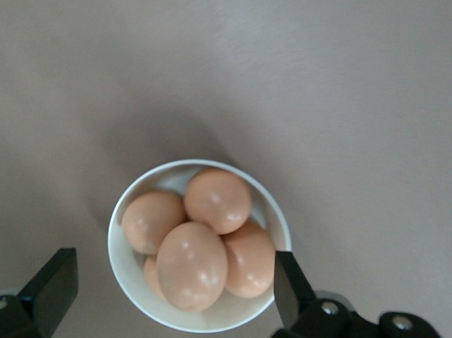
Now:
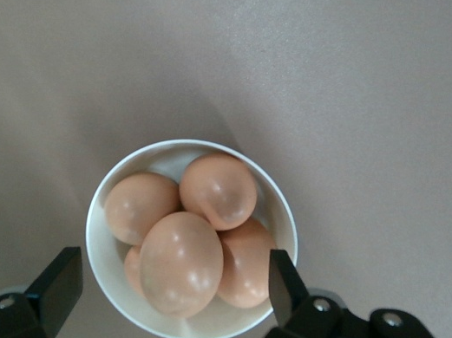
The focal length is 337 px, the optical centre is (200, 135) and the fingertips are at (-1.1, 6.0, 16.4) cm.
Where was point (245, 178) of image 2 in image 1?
[240, 188]
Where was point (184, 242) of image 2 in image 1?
[193, 248]
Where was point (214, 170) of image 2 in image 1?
[213, 183]
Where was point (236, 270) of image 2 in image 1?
[239, 267]
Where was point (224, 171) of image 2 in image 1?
[221, 183]
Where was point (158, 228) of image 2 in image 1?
[169, 238]
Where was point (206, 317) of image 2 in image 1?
[218, 309]
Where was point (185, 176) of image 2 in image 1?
[188, 190]
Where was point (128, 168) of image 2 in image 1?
[139, 189]
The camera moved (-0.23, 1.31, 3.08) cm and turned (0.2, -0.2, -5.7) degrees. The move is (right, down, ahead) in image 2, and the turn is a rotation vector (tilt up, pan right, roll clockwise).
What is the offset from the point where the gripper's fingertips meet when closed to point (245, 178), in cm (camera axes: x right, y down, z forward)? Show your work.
Match in image 1: (240, 188)
Lens distortion: small
Without the rotation = (240, 188) rotated by (-0.2, 0.2, 5.7) degrees = (236, 193)
Parallax in y = 193 - 178 = 15 px
Pixels from centre = 193 - 135 = 58 px
Depth = (focal length * move down - pixels from centre * move ahead) / parallax = (337 * 1.31 - 58 * 3.08) / 15 = (441.47 - 178.64) / 15 = 262.83 / 15 = 17.5 cm
Right of the camera = (x - centre x) * depth / focal length = (245 - 200) * 17.5 / 337 = 2.3 cm
Down from the camera = (y - centre y) * depth / focal length = (178 - 135) * 17.5 / 337 = 2.2 cm
Offset = (right, down, depth) - fingertips = (2.3, 2.2, 17.5) - (-1.1, 6.0, 16.4) = (3.4, -3.8, 1.1) cm
Between the fingers? no
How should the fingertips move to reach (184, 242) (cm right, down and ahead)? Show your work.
Match in image 1: (193, 248)
Lens distortion: small
Without the rotation = (193, 248) rotated by (-0.2, 0.2, 5.7) degrees = (183, 248)
Parallax in y = 248 - 242 = 6 px, too small to triangulate
Depth ~ 16.0 cm
Right of the camera = (x - centre x) * depth / focal length = (184 - 200) * 16.0 / 337 = -0.8 cm
Down from the camera = (y - centre y) * depth / focal length = (242 - 135) * 16.0 / 337 = 5.1 cm
Offset = (right, down, depth) - fingertips = (-0.8, 5.1, 16.0) - (-1.1, 6.0, 16.4) = (0.3, -0.9, -0.4) cm
Between the fingers? yes
